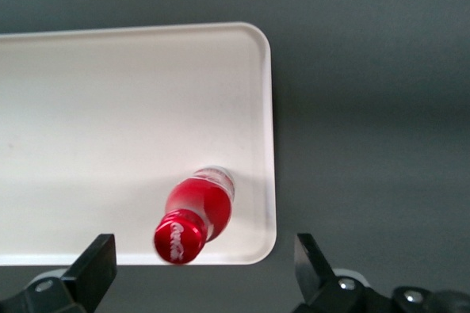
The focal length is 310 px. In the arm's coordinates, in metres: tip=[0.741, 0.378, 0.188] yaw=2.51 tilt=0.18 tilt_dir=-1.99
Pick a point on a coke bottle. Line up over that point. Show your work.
Coke bottle: at (196, 215)
Where the gripper would land: (211, 215)
Offset right in the image ≈ -0.008 m
Offset up in the image ≈ 0.003 m
Image right, in the arm's axes = (cos(yaw), sin(yaw)) = (cos(2.51), sin(2.51)) = (-0.807, 0.590)
Image up, in the arm's axes = (-sin(yaw), cos(yaw)) = (-0.590, -0.807)
Move = offset right × image right + offset up × image up = -0.008 × (-0.807, 0.590) + 0.003 × (-0.590, -0.807) = (0.005, -0.007) m
Goal = tip + move = (0.741, 0.378) + (0.005, -0.007) = (0.746, 0.371) m
Length of the move = √(0.005² + (-0.007)²) = 0.009 m
Lined up already (within 0.02 m)? 0.009 < 0.02, so yes
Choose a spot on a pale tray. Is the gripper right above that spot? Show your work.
Pale tray: at (83, 117)
Where the gripper would land: (211, 215)
Offset right in the image ≈ -0.160 m
Offset up in the image ≈ 0.085 m
Image right, in the arm's axes = (cos(yaw), sin(yaw)) = (cos(2.51), sin(2.51)) = (-0.807, 0.590)
Image up, in the arm's axes = (-sin(yaw), cos(yaw)) = (-0.590, -0.807)
Move = offset right × image right + offset up × image up = -0.160 × (-0.807, 0.590) + 0.085 × (-0.590, -0.807) = (0.079, -0.163) m
Goal = tip + move = (0.741, 0.378) + (0.079, -0.163) = (0.820, 0.215) m
Length of the move = √(0.079² + (-0.163)²) = 0.181 m
Lined up (within 0.02 m)? 0.181 ≥ 0.02, so no
